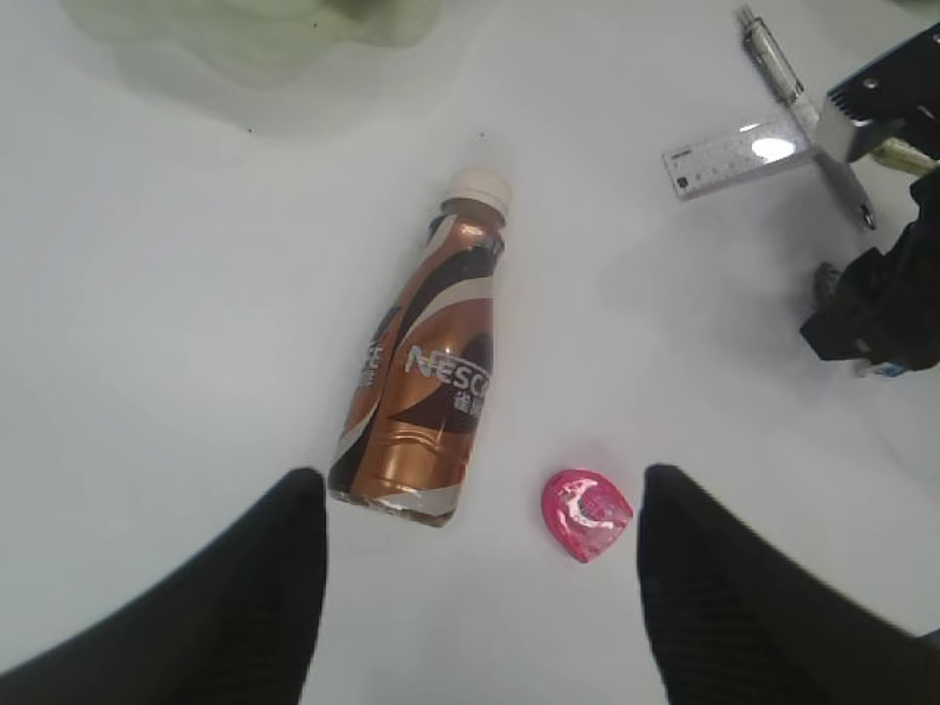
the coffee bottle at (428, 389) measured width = 5.2 centimeters.
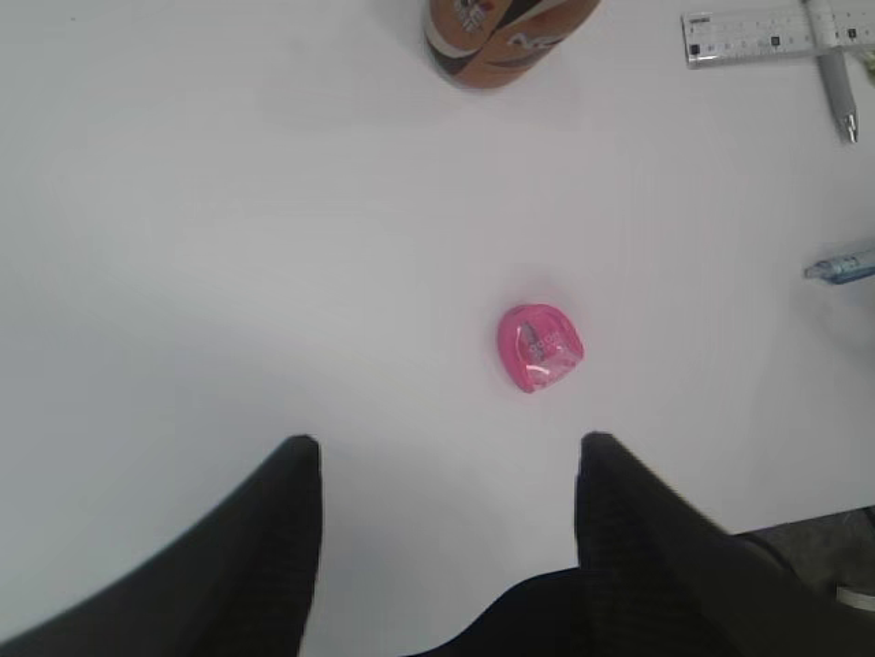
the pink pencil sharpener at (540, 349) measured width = 3.9 centimeters.
